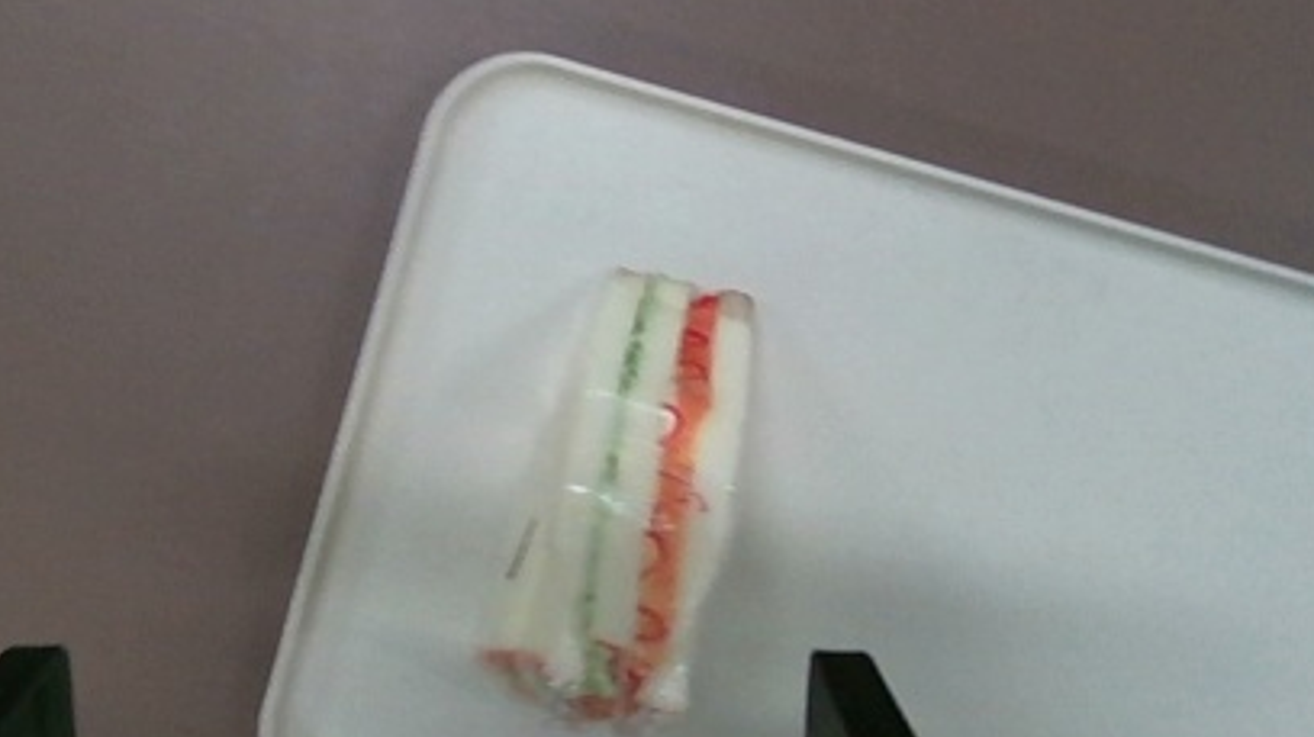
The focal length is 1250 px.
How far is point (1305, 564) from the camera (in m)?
0.416
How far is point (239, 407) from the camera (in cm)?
41.8
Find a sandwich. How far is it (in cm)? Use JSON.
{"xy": [626, 497], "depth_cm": 35.2}
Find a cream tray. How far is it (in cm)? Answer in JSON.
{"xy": [1115, 445], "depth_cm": 41.6}
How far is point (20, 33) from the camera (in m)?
0.415
